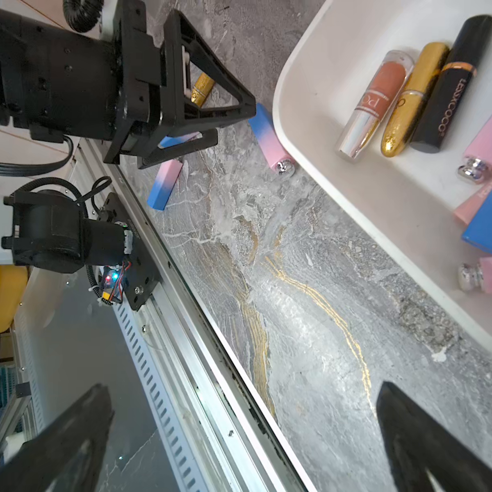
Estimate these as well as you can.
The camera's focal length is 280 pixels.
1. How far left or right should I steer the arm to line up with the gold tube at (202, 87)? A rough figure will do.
left 6 cm
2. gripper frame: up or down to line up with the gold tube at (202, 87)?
up
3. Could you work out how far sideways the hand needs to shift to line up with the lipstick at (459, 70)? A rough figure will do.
right 14 cm
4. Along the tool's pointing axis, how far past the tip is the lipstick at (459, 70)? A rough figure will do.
15 cm
